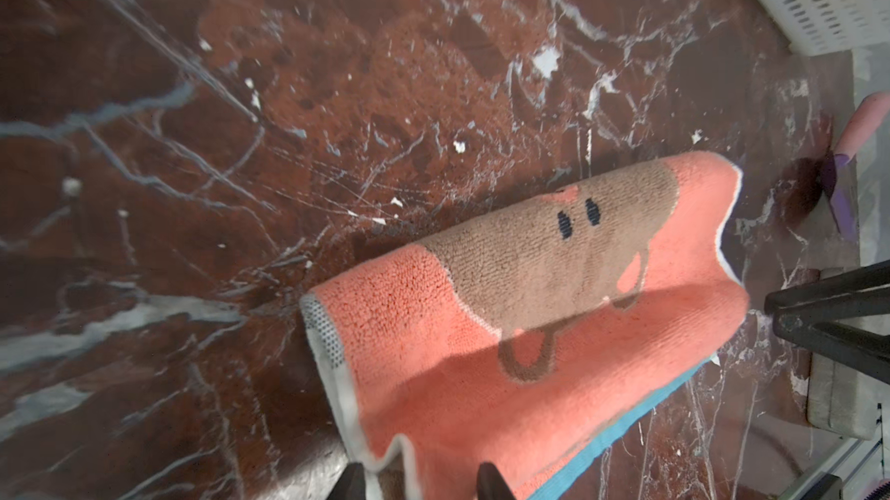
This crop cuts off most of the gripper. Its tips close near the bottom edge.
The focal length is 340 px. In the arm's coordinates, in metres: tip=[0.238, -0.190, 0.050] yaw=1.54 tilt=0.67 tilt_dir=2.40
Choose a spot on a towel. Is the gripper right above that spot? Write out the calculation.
Towel: at (499, 344)
Spot straight below the gripper: (389, 456)
Gap right in the picture ≈ 0.058 m
Gap up in the picture ≈ 0.031 m
Picture right, in the arm's axes = (cos(yaw), sin(yaw)) = (cos(1.54), sin(1.54)) = (0.031, 1.000)
Picture up, in the arm's axes = (-sin(yaw), cos(yaw)) = (-1.000, 0.031)
Move = gap right × picture right + gap up × picture up = 0.058 × (0.031, 1.000) + 0.031 × (-1.000, 0.031) = (-0.029, 0.059) m
New position = tip + move = (0.238, -0.190) + (-0.029, 0.059) = (0.209, -0.131) m
Distance to move = √((-0.029)² + 0.059²) = 0.066 m
Lined up (within 0.02 m)? 0.066 ≥ 0.02, so no
